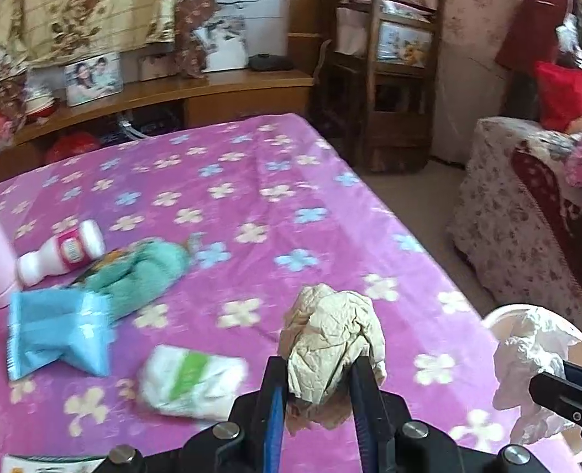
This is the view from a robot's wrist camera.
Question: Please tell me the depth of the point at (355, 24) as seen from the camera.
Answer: ~129.1 cm

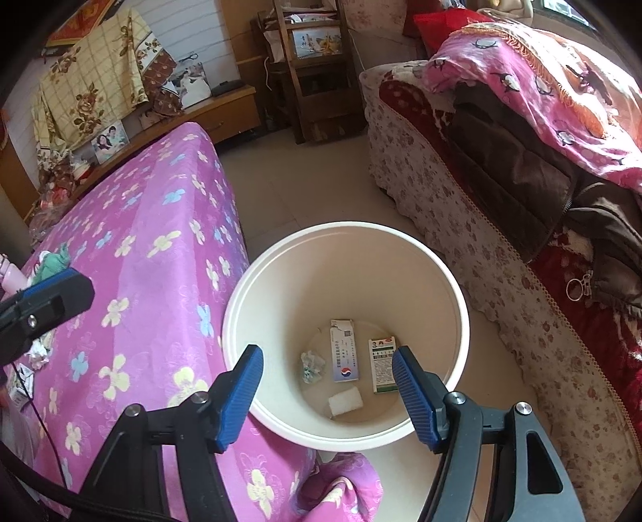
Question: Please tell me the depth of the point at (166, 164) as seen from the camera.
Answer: ~37.8 cm

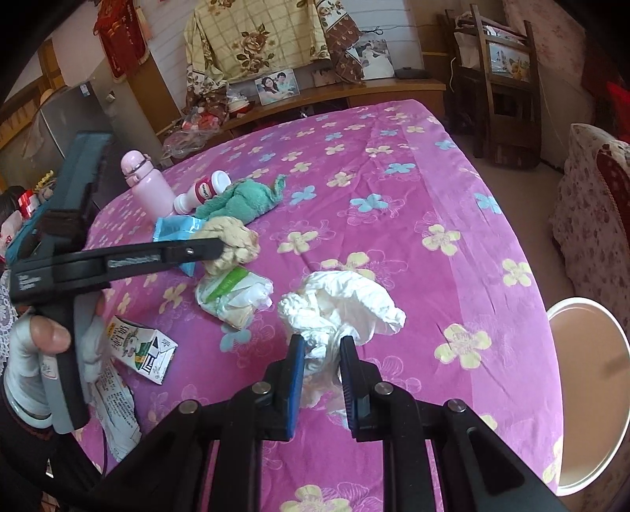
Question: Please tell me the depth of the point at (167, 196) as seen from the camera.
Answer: ~36.7 cm

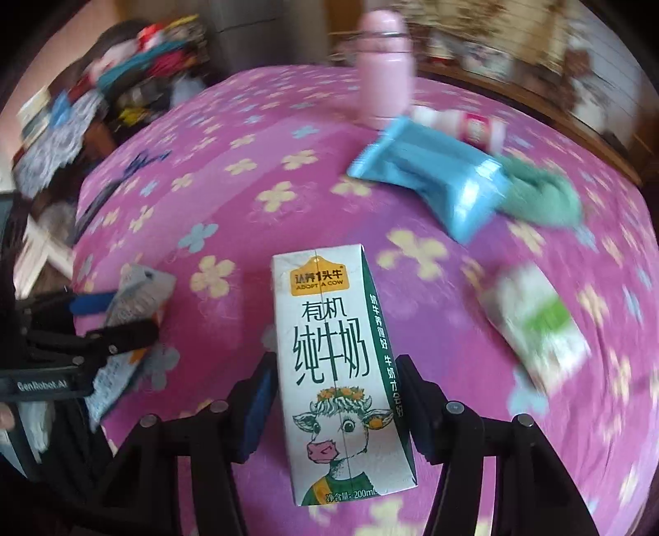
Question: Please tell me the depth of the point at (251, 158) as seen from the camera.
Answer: ~27.0 cm

